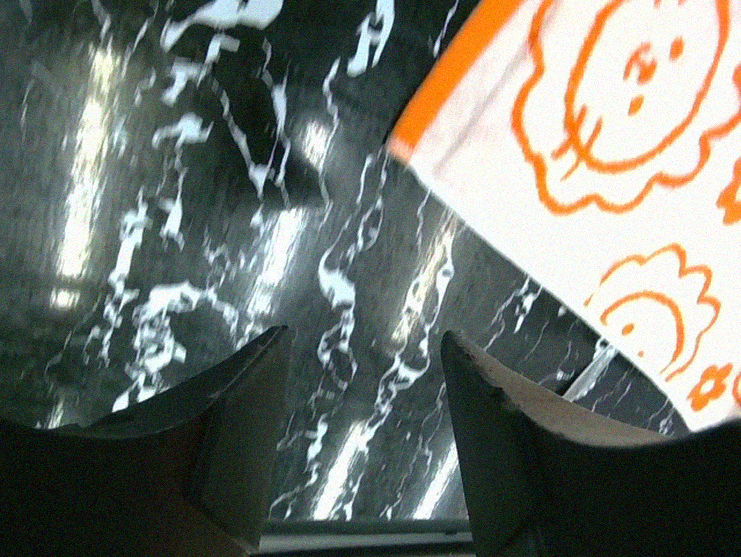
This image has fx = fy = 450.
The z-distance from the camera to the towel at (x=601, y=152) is 0.25 m.
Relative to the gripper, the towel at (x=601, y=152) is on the right.
